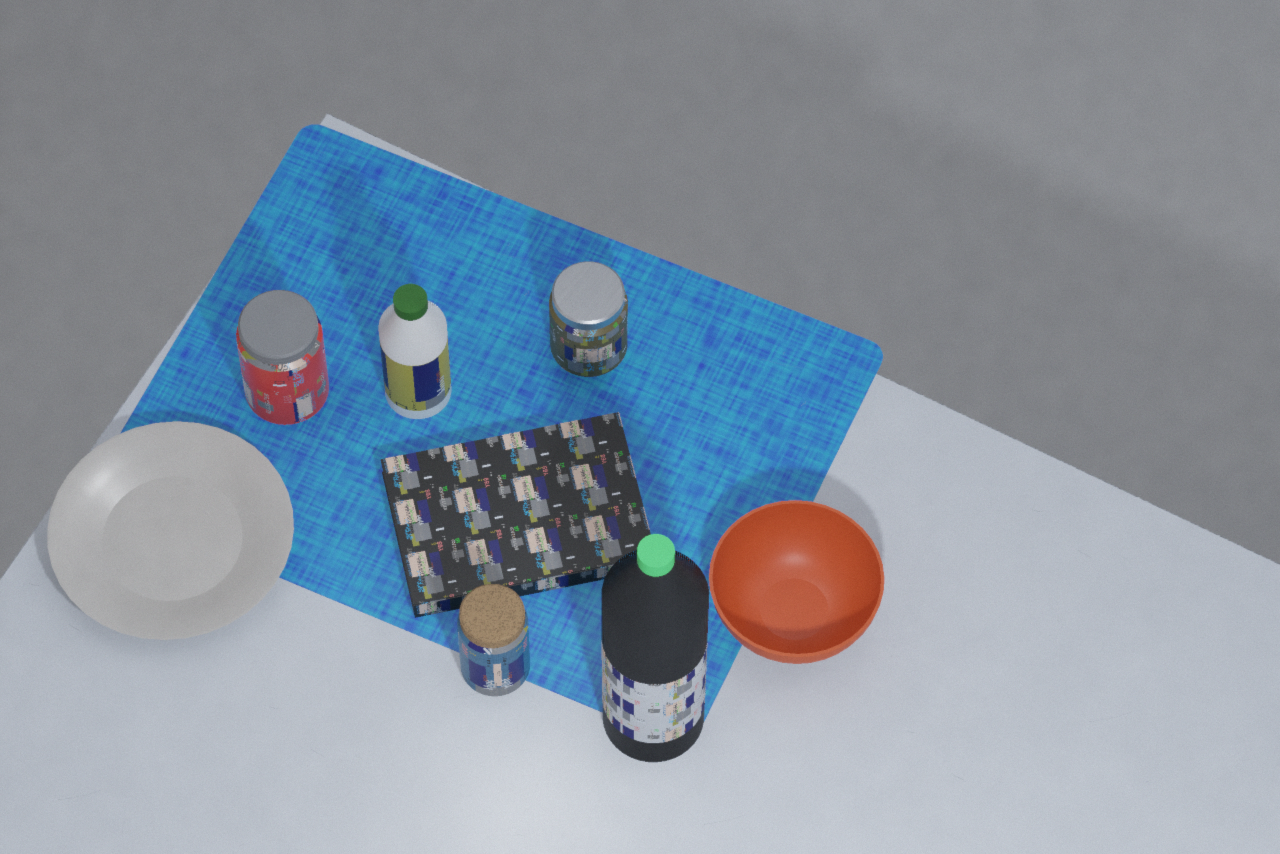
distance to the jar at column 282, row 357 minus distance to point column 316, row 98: -3.4 feet.
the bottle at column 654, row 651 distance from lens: 11.0 feet.
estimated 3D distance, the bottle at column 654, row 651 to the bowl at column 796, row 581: 1.0 feet.
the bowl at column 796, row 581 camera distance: 11.9 feet.
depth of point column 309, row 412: 12.1 feet.
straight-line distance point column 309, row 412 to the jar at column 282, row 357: 0.3 feet.
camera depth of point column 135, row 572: 11.9 feet.
